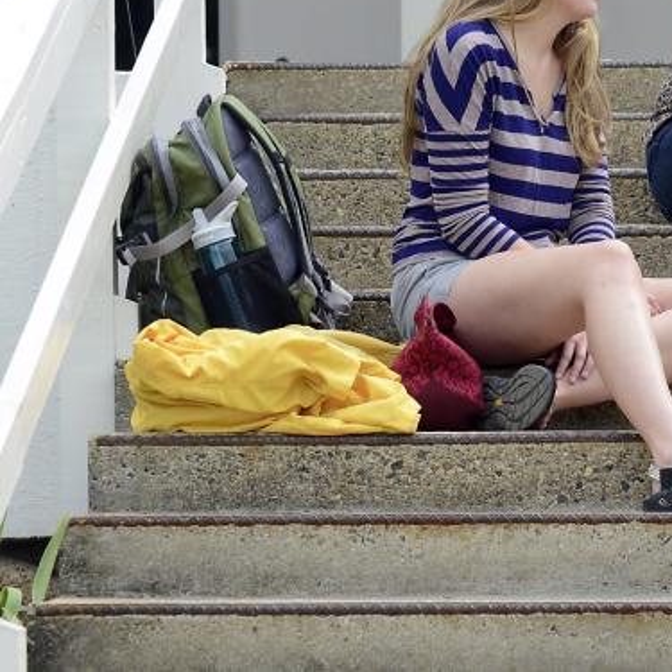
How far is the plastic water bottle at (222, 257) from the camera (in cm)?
937.5
